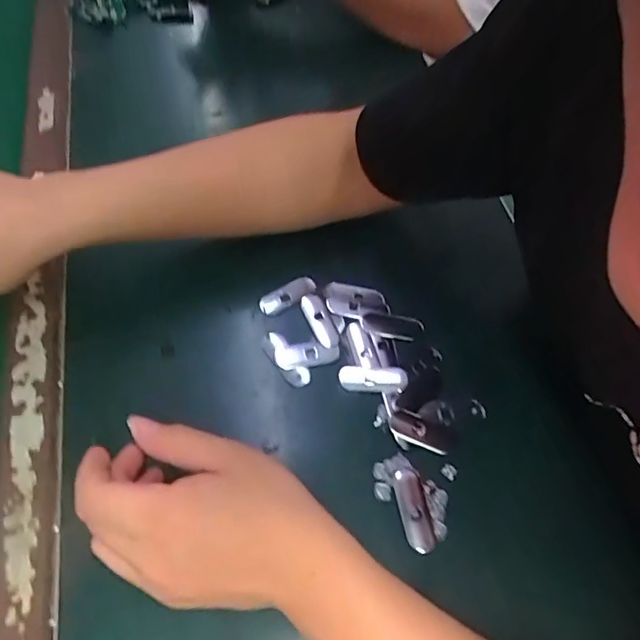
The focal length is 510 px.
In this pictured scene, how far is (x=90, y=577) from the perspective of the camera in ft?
1.076

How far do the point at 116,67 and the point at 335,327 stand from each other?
1.616 ft

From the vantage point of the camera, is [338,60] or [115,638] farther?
[338,60]

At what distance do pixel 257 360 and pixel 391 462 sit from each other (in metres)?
0.126

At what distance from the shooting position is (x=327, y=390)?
386 millimetres

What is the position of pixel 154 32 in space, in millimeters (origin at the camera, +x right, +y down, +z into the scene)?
(-189, -328, 586)

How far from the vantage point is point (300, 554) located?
0.892 ft

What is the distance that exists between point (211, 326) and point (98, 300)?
0.123m

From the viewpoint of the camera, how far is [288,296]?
0.422 meters

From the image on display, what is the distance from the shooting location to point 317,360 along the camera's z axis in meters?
0.396

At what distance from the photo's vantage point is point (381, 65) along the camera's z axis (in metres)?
0.770

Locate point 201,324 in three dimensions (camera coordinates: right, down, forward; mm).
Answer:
(-99, 4, 427)

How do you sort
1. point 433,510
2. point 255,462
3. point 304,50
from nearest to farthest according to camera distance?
point 255,462, point 433,510, point 304,50

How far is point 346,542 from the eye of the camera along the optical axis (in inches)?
11.19

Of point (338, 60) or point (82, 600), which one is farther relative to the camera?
point (338, 60)

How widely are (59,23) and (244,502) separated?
22.07 inches

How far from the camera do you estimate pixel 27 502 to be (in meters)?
0.334

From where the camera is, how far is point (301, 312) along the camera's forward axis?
16.37 inches

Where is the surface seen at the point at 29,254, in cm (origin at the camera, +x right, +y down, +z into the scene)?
(-18.9, -4.3, 33.4)

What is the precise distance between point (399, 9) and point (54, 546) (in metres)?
0.766

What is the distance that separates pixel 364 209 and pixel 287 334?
0.122 meters

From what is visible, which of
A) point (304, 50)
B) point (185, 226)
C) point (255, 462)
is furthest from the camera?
point (304, 50)

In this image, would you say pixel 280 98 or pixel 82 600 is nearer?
pixel 82 600
